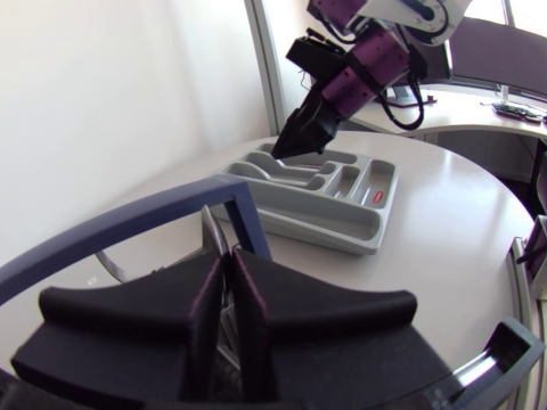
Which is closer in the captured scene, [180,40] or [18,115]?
[18,115]

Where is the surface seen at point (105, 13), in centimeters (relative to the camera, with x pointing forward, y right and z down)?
(46.2, -45.1, -54.7)

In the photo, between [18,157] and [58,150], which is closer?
[18,157]

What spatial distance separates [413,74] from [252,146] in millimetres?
682

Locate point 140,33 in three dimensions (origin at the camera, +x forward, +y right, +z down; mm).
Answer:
(586, -387, -529)

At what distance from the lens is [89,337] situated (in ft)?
0.113

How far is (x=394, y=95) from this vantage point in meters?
1.224

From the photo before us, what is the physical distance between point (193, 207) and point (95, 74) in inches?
26.68

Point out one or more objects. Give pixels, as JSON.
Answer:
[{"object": "thin metal cutlery handle", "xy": [214, 232]}]

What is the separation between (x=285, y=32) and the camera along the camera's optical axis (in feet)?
4.333

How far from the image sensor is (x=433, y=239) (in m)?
0.350

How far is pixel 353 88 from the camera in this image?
0.776 feet

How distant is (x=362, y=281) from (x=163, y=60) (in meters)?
0.823

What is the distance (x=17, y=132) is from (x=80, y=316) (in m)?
0.659

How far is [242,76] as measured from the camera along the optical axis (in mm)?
1047

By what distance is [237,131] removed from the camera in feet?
3.545

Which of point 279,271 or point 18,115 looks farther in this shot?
point 18,115

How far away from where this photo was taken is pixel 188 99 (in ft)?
2.669
